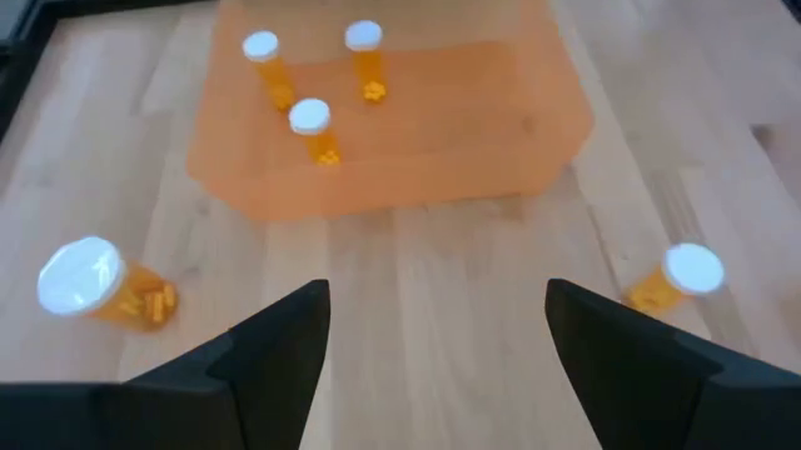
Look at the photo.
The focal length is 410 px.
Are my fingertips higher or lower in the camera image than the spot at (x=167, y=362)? higher
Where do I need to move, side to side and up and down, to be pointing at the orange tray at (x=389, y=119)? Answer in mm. left 23, up 26
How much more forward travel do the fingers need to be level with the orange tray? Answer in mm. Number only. 253
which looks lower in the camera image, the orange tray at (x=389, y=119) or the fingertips the fingertips
